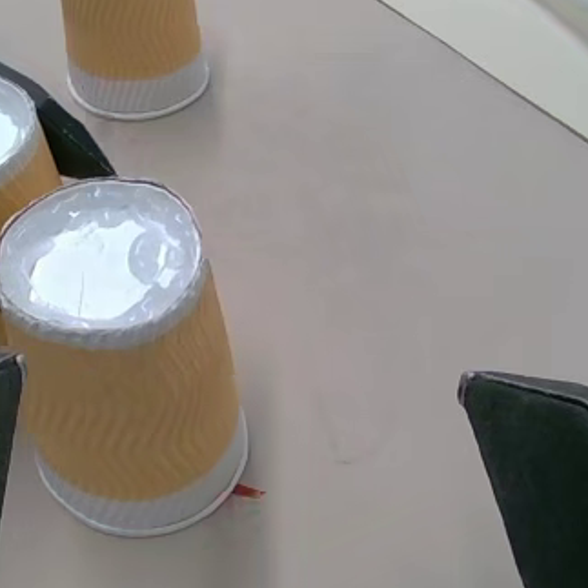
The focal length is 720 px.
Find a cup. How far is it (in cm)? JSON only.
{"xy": [106, 292], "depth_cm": 17.2}
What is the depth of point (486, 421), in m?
0.099
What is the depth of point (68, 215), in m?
0.186
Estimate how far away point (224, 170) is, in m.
0.324
